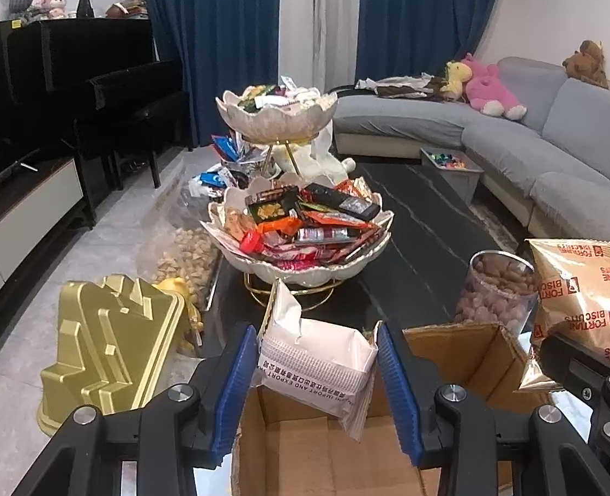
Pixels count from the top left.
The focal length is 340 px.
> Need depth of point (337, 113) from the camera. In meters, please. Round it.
1.7 m
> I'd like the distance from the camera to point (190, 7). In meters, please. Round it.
1.9 m
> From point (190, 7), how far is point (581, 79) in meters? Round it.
2.7 m
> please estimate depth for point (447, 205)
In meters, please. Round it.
0.8 m
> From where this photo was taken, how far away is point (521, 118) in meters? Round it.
1.8 m
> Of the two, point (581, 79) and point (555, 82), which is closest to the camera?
point (581, 79)
